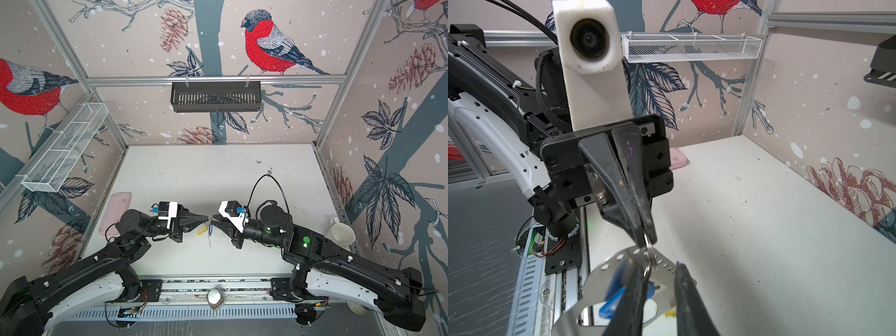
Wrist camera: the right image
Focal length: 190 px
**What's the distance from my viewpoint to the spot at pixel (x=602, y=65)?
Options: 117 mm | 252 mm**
117 mm

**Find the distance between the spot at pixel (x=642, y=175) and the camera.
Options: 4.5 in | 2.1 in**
4.5 in

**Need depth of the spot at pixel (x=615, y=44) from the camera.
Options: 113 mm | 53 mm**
113 mm

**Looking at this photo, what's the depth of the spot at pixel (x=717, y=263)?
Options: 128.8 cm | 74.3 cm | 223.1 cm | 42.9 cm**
42.9 cm

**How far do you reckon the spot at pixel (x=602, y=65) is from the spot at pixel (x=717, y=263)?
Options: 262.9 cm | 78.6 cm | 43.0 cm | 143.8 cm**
43.0 cm

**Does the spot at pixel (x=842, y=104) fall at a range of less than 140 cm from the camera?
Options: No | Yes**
Yes

